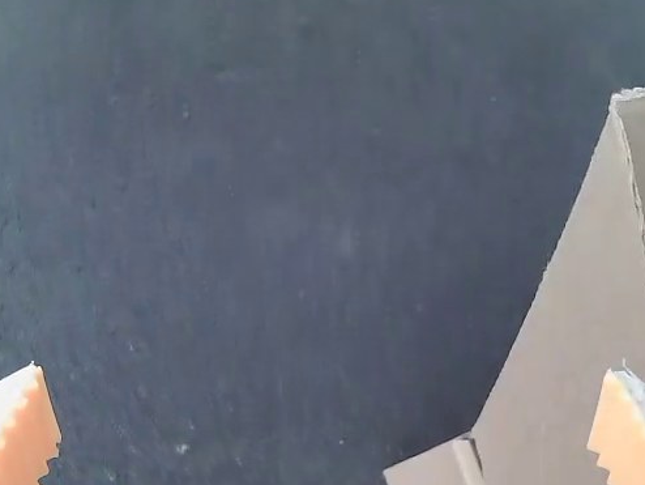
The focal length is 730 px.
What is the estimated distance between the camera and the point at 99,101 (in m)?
0.341

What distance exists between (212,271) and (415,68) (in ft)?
0.538

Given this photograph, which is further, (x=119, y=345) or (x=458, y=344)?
(x=458, y=344)

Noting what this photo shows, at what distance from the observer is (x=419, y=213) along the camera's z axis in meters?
0.348

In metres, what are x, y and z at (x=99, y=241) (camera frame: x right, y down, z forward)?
(-0.100, -0.001, 0.311)

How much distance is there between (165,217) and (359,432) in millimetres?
129

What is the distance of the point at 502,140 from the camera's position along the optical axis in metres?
0.378

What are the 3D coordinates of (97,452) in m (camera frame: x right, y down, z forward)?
(-0.093, 0.086, 0.273)

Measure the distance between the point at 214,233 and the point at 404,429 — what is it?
0.121m

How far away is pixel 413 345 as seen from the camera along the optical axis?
0.320 m

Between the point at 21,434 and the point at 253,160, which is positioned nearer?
the point at 21,434

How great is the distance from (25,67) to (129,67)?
0.192 feet

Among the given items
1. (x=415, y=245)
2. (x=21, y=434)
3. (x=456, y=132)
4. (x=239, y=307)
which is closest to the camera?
(x=21, y=434)

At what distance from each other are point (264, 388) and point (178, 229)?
82 millimetres

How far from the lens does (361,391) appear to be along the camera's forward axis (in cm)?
30.6

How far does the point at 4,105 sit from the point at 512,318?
0.905 ft

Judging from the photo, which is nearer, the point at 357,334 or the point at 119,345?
the point at 119,345

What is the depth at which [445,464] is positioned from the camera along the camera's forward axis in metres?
0.231

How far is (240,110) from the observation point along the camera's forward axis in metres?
0.353

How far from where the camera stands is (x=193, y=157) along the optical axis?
0.337 meters

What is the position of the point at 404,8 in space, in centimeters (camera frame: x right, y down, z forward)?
(4.8, -13.9, 40.5)

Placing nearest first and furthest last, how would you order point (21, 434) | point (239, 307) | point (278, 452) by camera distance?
point (21, 434), point (278, 452), point (239, 307)

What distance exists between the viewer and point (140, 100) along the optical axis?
13.60 inches
